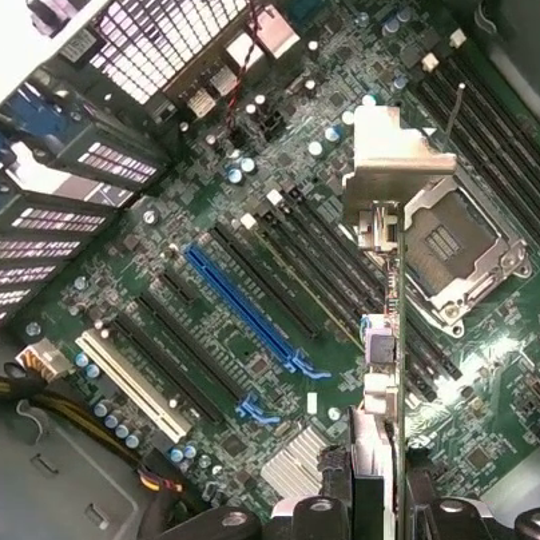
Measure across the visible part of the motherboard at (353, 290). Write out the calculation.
Actual span ≈ 30.5 cm
Edges: (176, 464), (531, 118)
Span in pixels = √((531 − 176)² + (464 − 118)²) = 496 px
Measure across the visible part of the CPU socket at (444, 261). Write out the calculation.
Actual span ≈ 6.9 cm
Edges: (413, 288), (499, 214)
Span in pixels = √((499 − 413)² + (288 − 214)²) = 113 px
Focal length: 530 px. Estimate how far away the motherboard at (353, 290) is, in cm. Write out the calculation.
Depth = focal length × actual span / span in pixels = 530 × 30.5 / 496 = 32.6 cm
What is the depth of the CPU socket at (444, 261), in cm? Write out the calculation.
Depth = focal length × actual span / span in pixels = 530 × 6.9 / 113 = 32.4 cm
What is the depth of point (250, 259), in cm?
31.4
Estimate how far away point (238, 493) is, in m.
0.337
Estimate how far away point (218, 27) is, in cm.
26.3
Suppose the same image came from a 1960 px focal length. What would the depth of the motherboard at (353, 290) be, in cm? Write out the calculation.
Depth = focal length × actual span / span in pixels = 1960 × 30.5 / 496 = 120.5 cm
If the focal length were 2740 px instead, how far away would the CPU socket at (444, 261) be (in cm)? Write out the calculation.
Depth = focal length × actual span / span in pixels = 2740 × 6.9 / 113 = 167.3 cm
